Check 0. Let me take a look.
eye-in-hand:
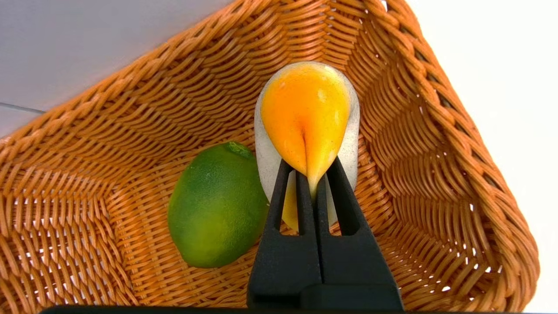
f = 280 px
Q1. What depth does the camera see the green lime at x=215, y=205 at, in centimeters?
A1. approx. 16.2 cm

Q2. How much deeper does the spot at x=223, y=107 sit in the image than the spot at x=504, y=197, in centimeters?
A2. approx. 8.5 cm

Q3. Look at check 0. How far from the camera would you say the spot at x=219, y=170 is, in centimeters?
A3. approx. 16.6 cm

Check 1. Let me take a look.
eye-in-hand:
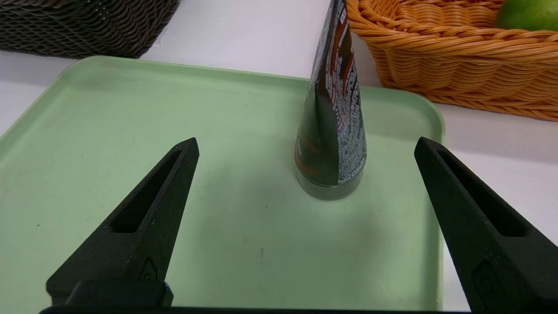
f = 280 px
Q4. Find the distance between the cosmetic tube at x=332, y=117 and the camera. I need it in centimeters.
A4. approx. 12.0 cm

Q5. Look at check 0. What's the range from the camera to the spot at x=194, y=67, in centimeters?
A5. approx. 16.9 cm

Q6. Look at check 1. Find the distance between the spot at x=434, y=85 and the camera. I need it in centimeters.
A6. approx. 21.8 cm

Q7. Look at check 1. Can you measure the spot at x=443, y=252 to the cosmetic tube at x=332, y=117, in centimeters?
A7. approx. 12.8 cm

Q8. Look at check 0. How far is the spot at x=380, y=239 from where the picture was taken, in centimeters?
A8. approx. 20.1 cm

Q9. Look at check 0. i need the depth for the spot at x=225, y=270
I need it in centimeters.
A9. approx. 22.6 cm

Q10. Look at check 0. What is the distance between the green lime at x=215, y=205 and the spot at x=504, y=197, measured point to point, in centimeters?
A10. approx. 14.1 cm

